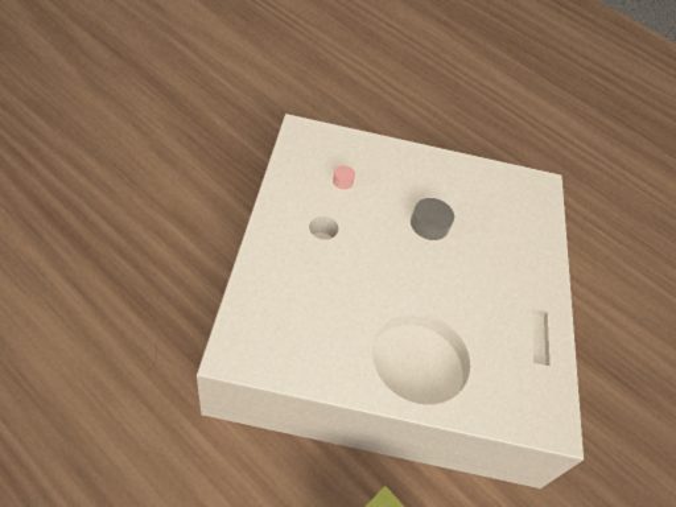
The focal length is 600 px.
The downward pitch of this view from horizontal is 53 degrees.
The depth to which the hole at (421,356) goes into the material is 1.2 cm.
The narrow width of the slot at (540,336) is 0.8 cm.
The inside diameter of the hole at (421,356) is 4.8 cm.
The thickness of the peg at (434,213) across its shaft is 2.3 cm.
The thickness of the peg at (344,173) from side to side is 1.2 cm.
